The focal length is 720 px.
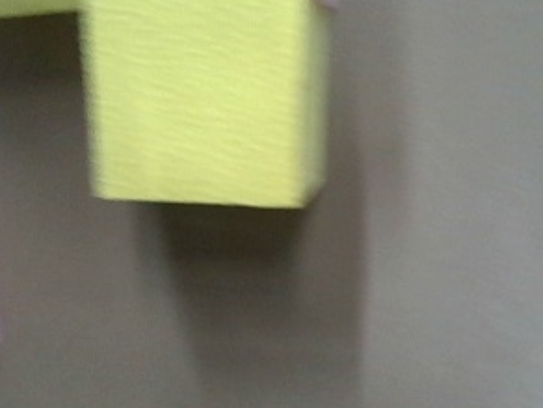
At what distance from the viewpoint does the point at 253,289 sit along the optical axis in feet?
0.904

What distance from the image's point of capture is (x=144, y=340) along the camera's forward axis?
11.21 inches

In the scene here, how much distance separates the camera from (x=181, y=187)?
0.695 ft

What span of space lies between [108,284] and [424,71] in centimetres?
14.1

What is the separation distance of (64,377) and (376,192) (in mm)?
144

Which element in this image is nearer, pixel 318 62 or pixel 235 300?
pixel 318 62

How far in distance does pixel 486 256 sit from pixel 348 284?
5.3 centimetres

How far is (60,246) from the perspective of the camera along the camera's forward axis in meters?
0.285

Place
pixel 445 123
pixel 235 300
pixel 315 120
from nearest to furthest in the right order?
pixel 315 120 < pixel 445 123 < pixel 235 300

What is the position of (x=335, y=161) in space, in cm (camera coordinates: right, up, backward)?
(2.4, 1.5, -26.5)

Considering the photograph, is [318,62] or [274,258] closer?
[318,62]

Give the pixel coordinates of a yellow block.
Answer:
(203, 88)

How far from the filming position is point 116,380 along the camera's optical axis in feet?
0.948

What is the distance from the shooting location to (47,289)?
0.945 ft

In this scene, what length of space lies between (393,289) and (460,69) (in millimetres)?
82

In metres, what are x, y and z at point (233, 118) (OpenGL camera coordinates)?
(-0.010, 0.023, -0.207)

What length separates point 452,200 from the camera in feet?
0.853

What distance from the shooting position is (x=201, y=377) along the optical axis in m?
0.283
